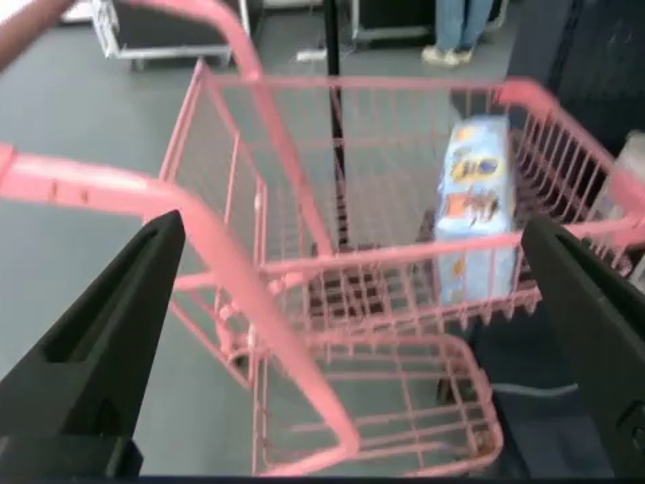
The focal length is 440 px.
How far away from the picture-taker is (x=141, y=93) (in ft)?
7.248

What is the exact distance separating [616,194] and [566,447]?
1.919 feet

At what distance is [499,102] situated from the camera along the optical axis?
24.85 inches

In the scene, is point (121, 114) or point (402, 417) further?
point (121, 114)

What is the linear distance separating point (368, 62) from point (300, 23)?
840 millimetres

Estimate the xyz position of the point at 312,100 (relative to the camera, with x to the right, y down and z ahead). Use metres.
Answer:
(-0.051, -0.682, 2.140)

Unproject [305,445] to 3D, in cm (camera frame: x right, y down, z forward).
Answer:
(-3.6, 42.4, 91.7)

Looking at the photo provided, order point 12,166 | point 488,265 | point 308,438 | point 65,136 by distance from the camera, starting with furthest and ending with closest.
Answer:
point 65,136, point 308,438, point 488,265, point 12,166

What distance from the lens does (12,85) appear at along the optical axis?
2.287m

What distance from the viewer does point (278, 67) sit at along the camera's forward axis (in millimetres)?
2527

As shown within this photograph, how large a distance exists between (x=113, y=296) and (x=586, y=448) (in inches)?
38.40

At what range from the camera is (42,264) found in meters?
1.381

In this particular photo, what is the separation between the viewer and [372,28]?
2323 millimetres

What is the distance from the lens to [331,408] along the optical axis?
49.8 cm

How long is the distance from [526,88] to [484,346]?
0.574 m

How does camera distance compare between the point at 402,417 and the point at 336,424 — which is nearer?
the point at 336,424

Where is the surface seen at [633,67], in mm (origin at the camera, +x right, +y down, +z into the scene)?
(430, -241, 613)

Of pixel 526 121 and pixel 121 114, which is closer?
pixel 526 121

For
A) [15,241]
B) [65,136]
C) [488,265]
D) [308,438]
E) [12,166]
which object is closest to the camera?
[12,166]

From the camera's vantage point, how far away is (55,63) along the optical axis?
245.6cm

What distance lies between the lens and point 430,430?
34.61 inches

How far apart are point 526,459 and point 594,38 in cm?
70.3

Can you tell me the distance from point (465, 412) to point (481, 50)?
2.068m
